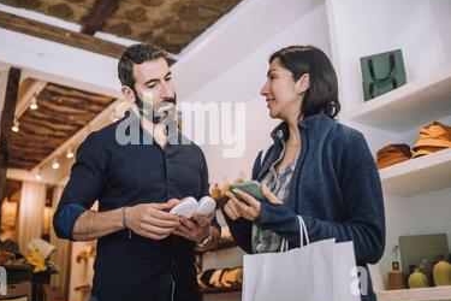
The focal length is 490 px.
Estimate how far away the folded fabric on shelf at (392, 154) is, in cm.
248.0
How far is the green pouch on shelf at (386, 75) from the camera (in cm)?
267.6
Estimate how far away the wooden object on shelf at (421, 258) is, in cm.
242.4
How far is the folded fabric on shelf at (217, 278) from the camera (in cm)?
399.6
